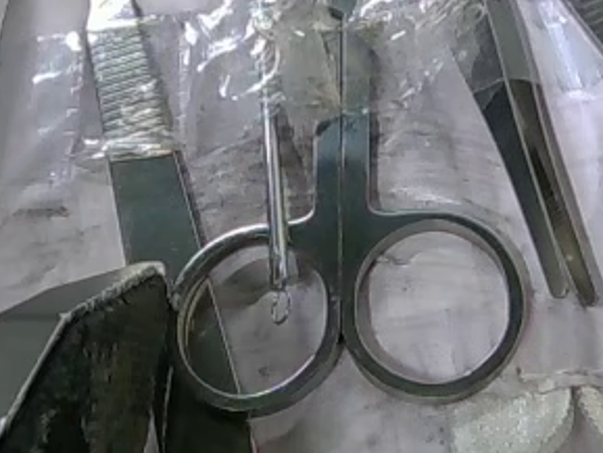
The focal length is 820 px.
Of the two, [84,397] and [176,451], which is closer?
[84,397]

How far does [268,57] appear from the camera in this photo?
0.13m

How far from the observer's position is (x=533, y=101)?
11.9cm

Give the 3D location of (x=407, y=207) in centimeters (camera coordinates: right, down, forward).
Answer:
(1.5, -0.3, 11.3)

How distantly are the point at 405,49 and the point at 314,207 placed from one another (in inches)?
1.24

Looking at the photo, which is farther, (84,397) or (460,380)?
(460,380)

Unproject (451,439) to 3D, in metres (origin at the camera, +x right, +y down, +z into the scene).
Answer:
(0.018, 0.025, 0.095)

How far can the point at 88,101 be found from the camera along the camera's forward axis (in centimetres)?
13.4

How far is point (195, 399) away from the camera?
101 millimetres

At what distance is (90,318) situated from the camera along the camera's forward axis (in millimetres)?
78

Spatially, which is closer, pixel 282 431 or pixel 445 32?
pixel 282 431

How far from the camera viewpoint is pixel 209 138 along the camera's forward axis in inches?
4.93

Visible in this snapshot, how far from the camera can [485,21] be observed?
12.7 centimetres

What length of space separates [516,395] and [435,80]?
5.1 centimetres

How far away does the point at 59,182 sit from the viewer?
0.12 m

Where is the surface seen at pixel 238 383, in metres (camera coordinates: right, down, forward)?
(-0.008, 0.019, 0.103)

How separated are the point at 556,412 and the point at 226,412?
0.128 feet

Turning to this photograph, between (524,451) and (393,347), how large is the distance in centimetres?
2.1

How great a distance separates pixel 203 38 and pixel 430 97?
40 mm

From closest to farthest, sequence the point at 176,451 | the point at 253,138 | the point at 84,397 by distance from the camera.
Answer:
the point at 84,397 → the point at 176,451 → the point at 253,138

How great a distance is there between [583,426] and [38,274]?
2.96 inches

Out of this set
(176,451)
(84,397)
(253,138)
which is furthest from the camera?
(253,138)

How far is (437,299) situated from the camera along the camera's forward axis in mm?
106
